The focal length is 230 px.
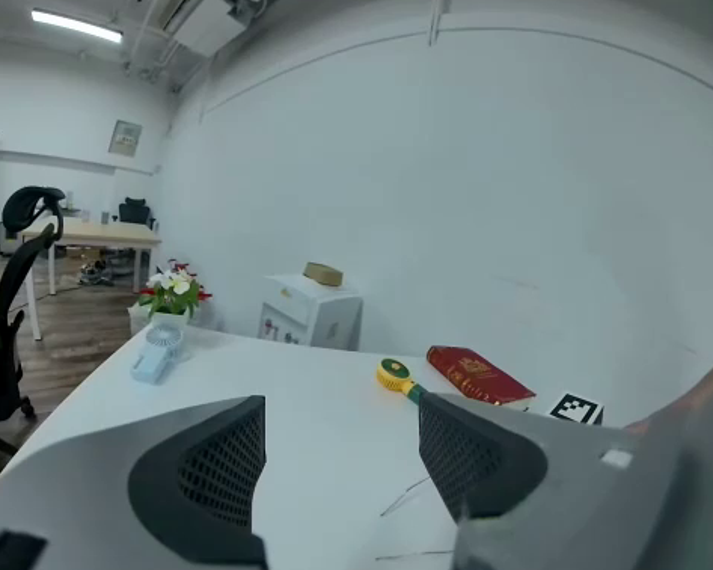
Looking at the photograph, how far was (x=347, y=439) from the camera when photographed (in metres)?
0.311

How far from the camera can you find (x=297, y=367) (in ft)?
1.538

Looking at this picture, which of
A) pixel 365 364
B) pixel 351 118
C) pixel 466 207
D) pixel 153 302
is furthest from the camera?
pixel 351 118

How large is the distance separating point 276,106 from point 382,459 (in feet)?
6.407

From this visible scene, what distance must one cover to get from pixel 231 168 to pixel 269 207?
73.4 cm

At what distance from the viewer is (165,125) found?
288.9cm

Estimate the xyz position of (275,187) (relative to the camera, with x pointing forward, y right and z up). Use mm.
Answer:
(1286, -498, 601)

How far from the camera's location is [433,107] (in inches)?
31.05

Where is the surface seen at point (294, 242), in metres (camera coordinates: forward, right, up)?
(1.186, -0.332, 0.232)

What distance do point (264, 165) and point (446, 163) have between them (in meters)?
1.170

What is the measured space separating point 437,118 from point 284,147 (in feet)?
3.078

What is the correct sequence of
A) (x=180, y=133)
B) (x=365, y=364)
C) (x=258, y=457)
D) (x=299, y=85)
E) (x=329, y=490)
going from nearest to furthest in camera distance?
(x=258, y=457)
(x=329, y=490)
(x=365, y=364)
(x=299, y=85)
(x=180, y=133)

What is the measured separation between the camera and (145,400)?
24.1 centimetres

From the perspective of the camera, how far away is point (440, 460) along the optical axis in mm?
74

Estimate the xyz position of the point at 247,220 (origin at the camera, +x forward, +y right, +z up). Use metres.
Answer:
(1.425, -0.738, 0.438)

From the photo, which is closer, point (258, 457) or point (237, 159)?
point (258, 457)

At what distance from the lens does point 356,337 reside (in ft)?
3.241

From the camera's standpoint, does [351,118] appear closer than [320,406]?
No

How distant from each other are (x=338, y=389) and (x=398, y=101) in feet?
3.795

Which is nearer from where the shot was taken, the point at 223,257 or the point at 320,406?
the point at 320,406

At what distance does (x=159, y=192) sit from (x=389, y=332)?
4.203 meters

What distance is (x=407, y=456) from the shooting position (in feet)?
0.986

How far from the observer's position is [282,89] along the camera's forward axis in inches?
51.26
